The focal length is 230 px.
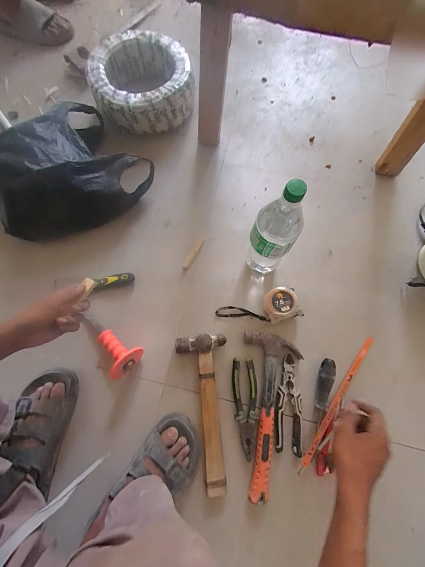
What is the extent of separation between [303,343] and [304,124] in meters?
0.640

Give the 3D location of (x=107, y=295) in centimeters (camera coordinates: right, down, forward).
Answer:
(-25.0, 2.7, 55.7)

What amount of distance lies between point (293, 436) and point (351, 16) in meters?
0.756

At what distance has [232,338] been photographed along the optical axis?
0.537 metres

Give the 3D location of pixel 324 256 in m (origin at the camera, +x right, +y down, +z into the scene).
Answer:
(0.283, -0.070, 0.592)

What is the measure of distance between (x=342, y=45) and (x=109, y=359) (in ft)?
3.992

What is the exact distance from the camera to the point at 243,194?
0.636 meters

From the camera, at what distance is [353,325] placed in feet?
1.770

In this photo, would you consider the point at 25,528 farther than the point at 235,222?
No

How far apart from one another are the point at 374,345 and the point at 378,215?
1.107 ft

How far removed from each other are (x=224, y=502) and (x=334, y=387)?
31.5 centimetres

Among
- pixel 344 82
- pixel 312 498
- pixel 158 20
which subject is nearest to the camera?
pixel 312 498

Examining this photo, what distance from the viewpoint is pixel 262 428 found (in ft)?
1.547

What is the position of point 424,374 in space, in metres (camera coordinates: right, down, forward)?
(0.458, 0.197, 0.505)

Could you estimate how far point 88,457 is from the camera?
1.496 feet

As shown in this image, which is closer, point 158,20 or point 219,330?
point 219,330

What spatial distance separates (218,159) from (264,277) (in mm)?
371

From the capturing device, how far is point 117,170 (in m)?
0.544

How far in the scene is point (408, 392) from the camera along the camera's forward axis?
1.634ft

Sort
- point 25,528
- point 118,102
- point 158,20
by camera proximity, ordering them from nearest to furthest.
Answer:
1. point 25,528
2. point 118,102
3. point 158,20

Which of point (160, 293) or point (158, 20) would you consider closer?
point (160, 293)

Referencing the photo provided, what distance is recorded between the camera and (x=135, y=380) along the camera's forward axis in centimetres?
52.0

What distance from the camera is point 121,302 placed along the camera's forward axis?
0.556 meters
